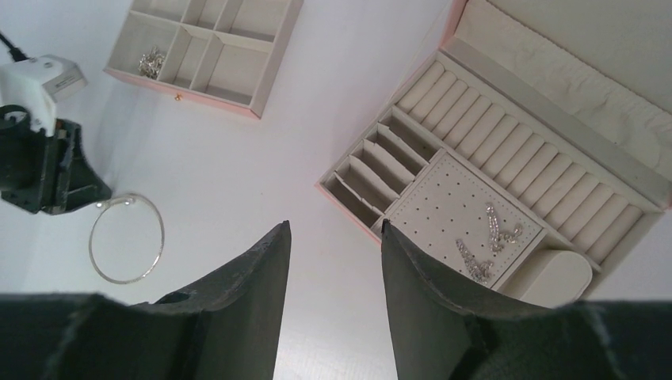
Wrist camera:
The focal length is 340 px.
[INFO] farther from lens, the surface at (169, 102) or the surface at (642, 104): The surface at (169, 102)
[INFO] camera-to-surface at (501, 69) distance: 0.30 m
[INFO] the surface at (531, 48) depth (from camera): 0.26 m
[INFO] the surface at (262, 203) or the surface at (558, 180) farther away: The surface at (262, 203)
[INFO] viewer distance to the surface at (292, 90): 0.42 m
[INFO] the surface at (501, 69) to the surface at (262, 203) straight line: 0.28 m
